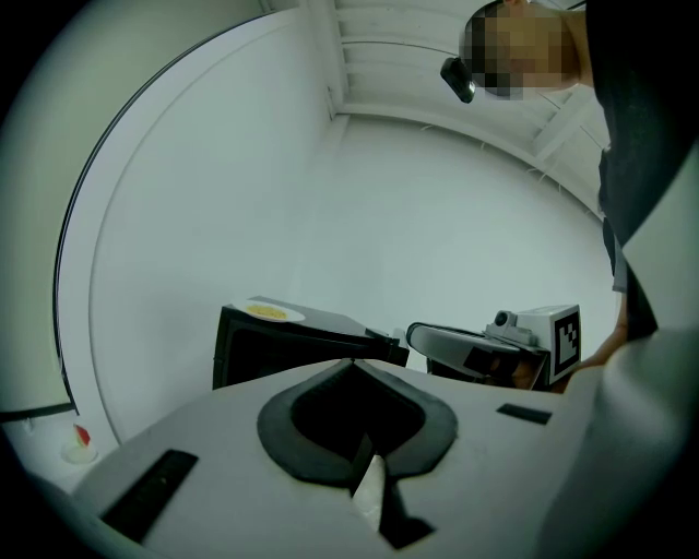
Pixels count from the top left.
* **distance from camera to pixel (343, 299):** 1041mm
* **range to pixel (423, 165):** 1116mm
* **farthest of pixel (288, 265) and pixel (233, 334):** pixel (288, 265)
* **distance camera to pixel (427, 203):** 1073mm
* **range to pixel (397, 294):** 1017mm
